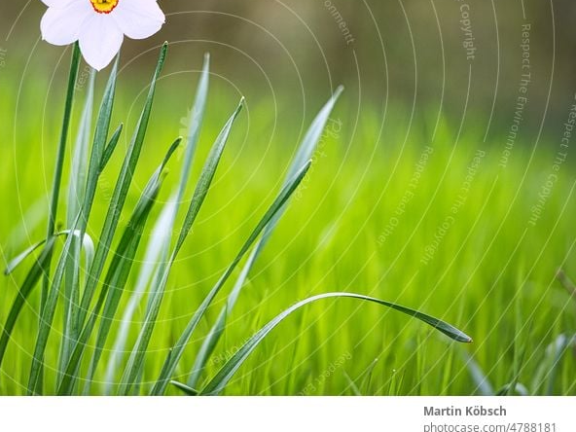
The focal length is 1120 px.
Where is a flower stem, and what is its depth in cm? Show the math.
Position in the image: (58, 178)
Edges: (38, 391), (76, 44)
Span in pixels = √((76 - 38)² + (391 - 44)²) = 349 px
Physical span ≈ 15.8 cm
Depth = focal length × physical span / span in pixels = 1120 × 15.8 / 349 = 50.7 cm
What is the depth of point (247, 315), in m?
0.615
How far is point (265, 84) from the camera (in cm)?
71.7
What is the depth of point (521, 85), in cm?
72.1
